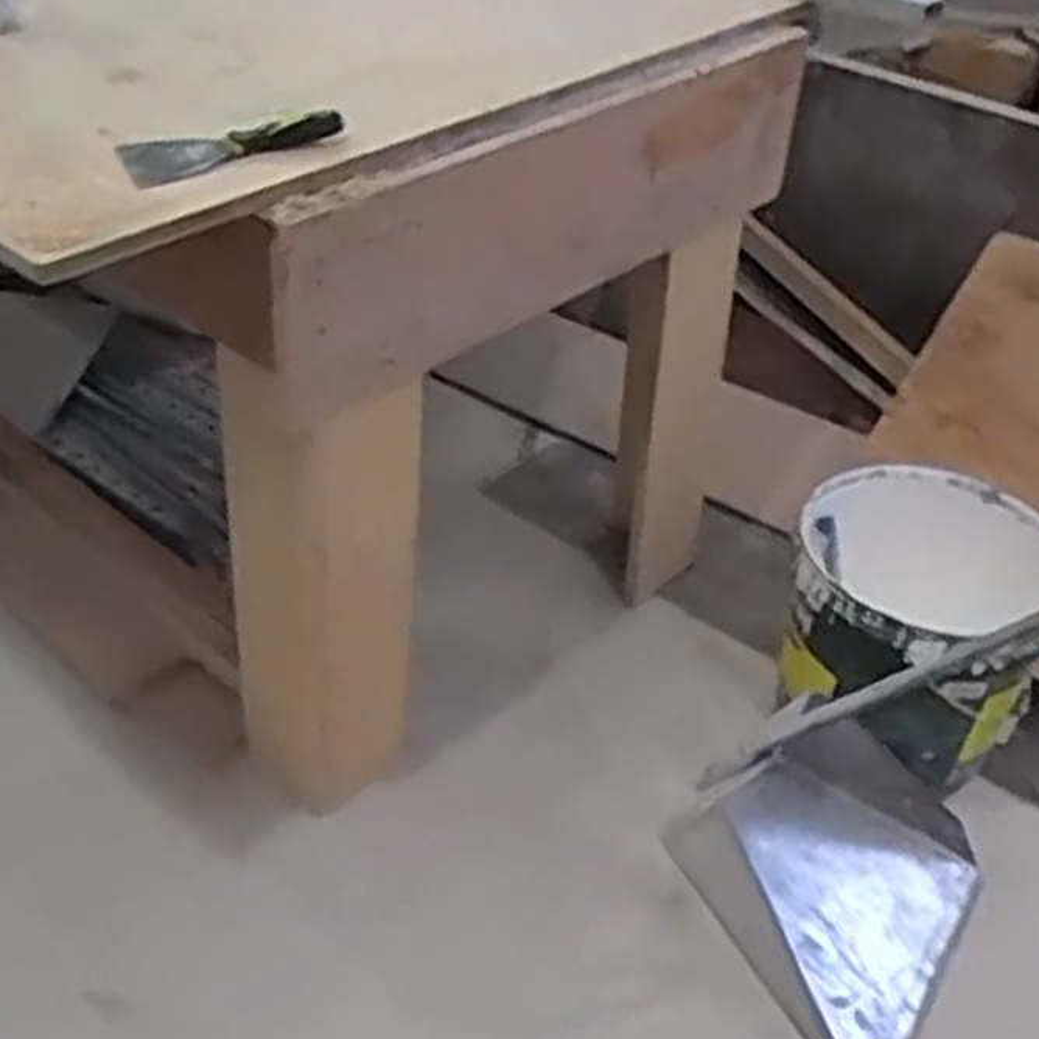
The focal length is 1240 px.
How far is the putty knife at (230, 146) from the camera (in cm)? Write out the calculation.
Edge pixels: (123, 168), (344, 129)
Physical span across the line of sight ≈ 19.9 cm
Span in pixels = √((344 − 123)² + (168 − 129)²) = 224 px
Depth = focal length × physical span / span in pixels = 1240 × 19.9 / 224 = 110.2 cm
